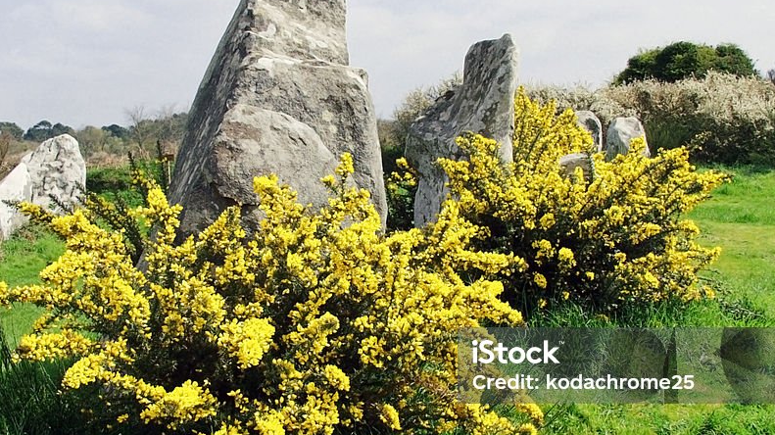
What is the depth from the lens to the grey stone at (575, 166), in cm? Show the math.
Edges: (560, 167), (592, 167)
Actual size parallel to the image plane ≈ 30.8 cm
Size in pixels = 592 − 560 = 32 px
Focal length ≈ 760 px
Depth = focal length × actual size / size in pixels = 760 × 30.8 / 32 = 731.5 cm
